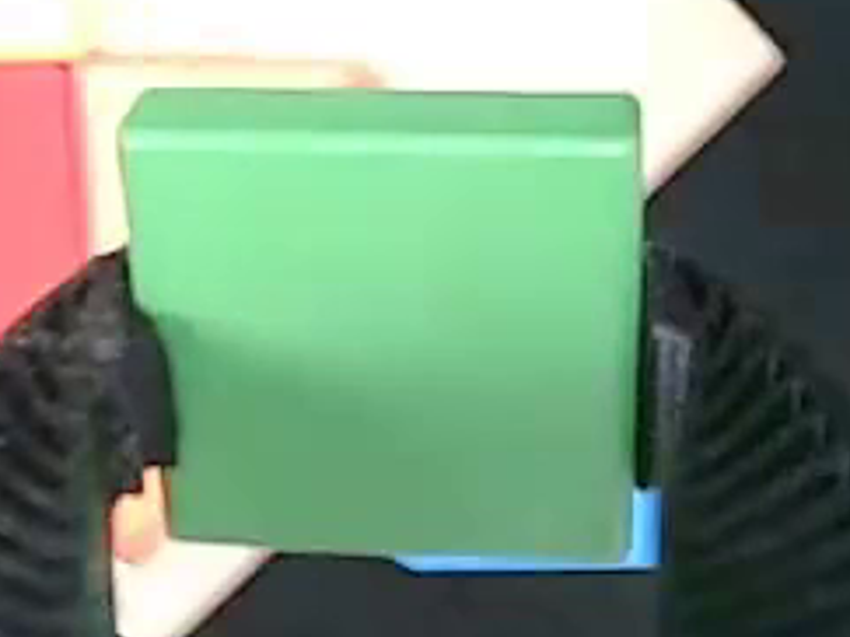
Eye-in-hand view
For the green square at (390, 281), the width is 3.6 centimetres.
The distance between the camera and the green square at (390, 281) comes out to 11.7 centimetres.
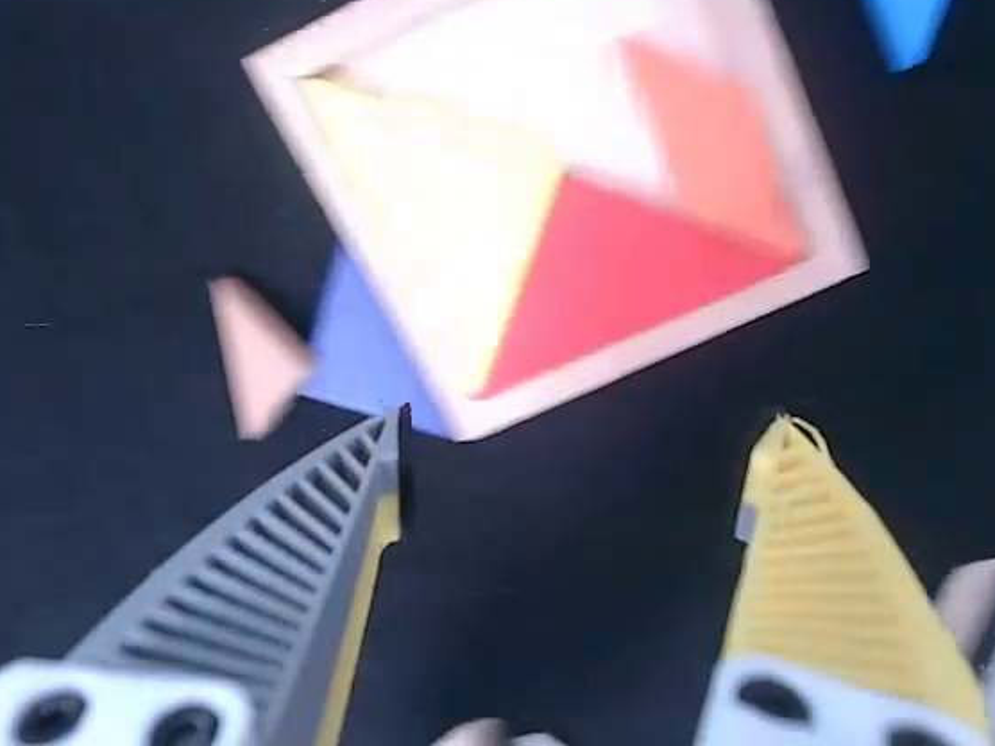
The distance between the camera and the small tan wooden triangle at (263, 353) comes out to 22.7 centimetres.
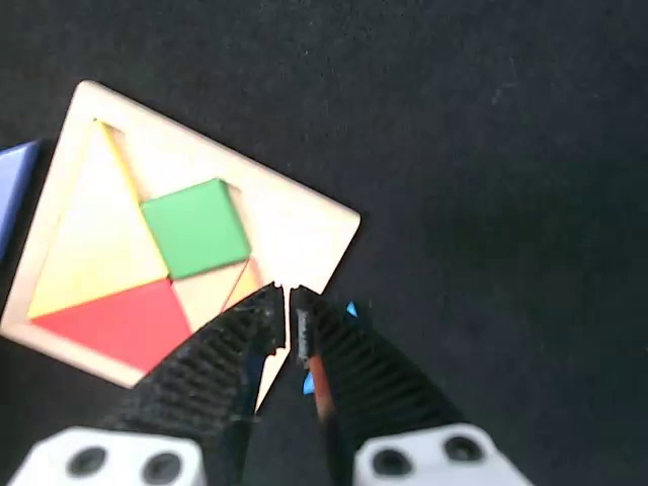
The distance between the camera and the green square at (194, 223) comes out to 19.8 centimetres.
